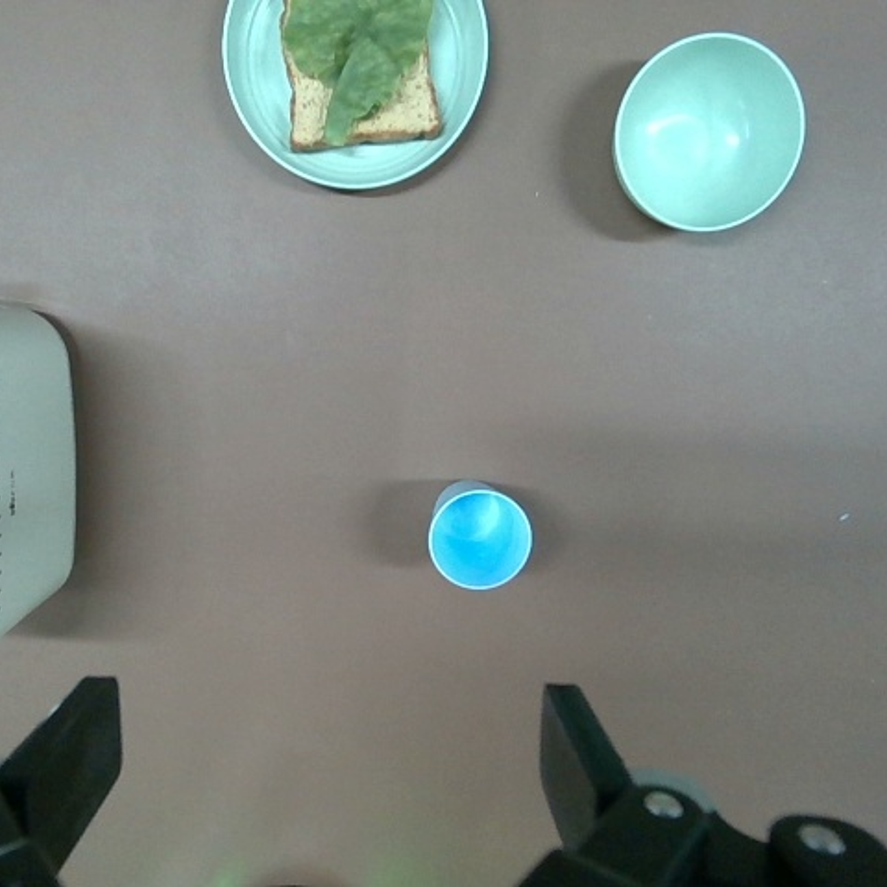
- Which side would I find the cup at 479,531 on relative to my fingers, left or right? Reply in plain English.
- Horizontally, the cup at 479,531 is offset from the gripper to the right.
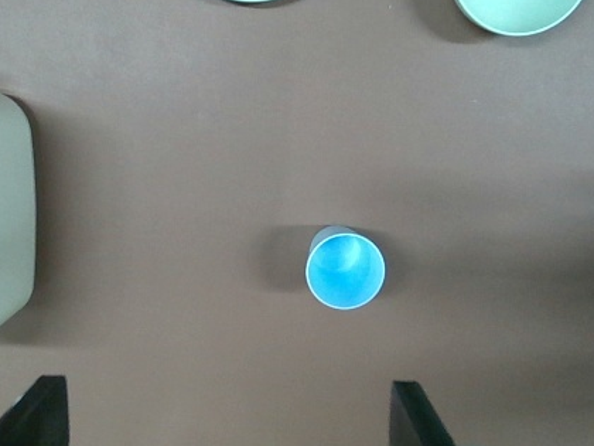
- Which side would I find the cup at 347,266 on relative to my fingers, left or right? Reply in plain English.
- Horizontally, the cup at 347,266 is offset from the gripper to the right.
